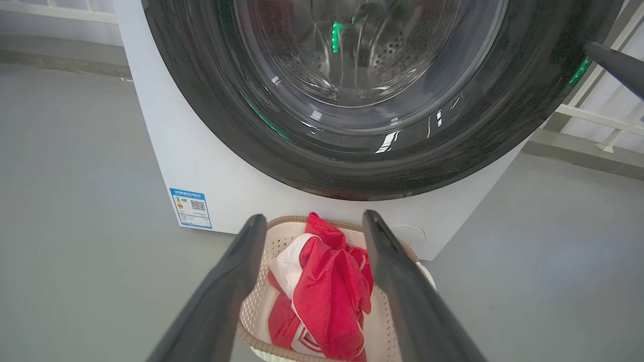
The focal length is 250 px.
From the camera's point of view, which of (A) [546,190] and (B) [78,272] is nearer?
(B) [78,272]

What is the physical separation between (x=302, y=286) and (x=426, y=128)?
268 millimetres

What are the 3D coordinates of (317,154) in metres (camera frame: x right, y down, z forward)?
(-0.006, -0.030, 0.347)

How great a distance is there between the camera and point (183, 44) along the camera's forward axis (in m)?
0.27

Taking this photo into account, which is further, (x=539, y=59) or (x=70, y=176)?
(x=70, y=176)

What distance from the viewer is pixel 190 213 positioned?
0.48 m

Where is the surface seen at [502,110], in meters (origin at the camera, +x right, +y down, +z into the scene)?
(0.215, -0.079, 0.289)

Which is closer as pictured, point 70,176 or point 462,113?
point 462,113

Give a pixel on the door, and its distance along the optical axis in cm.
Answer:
[211,115], 31.6 cm

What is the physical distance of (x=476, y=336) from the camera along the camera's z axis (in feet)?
1.44

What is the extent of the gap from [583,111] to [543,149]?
0.931ft

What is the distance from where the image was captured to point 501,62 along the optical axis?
266mm

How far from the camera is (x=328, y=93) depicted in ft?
1.12

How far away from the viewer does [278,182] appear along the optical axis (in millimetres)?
421

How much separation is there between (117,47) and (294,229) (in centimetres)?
126.0

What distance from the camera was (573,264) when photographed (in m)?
0.62

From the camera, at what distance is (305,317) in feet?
1.07

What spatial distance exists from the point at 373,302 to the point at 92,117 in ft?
3.30
